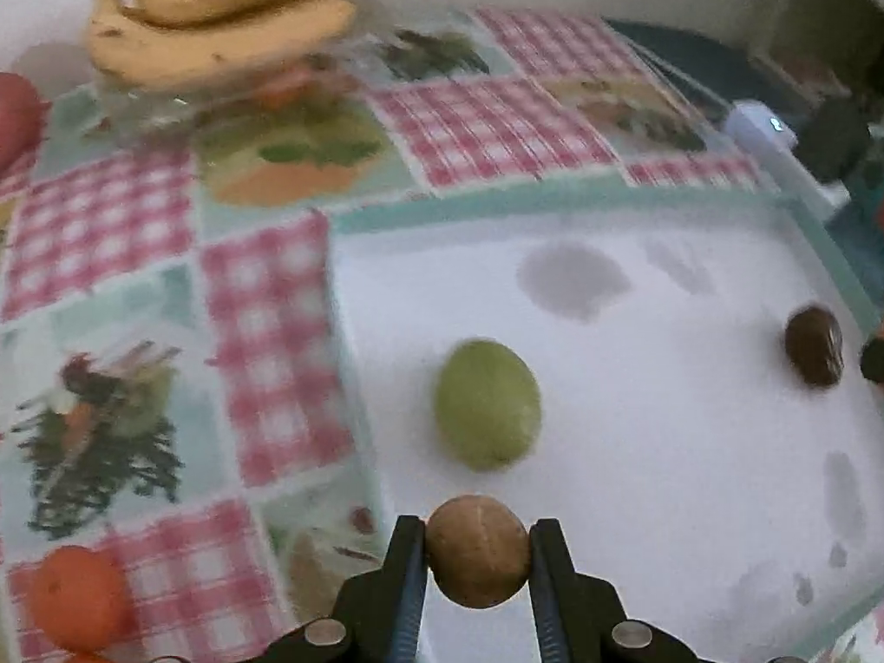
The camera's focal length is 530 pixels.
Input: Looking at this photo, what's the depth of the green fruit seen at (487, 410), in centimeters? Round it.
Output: about 18 cm
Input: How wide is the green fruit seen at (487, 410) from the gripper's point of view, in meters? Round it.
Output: about 0.04 m
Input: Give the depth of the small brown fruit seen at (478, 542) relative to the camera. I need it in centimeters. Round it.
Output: about 11 cm
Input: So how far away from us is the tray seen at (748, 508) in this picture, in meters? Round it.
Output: about 0.22 m
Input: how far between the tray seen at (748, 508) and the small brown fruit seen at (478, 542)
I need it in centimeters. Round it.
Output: about 17 cm
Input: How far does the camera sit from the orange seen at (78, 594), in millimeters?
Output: about 135 mm
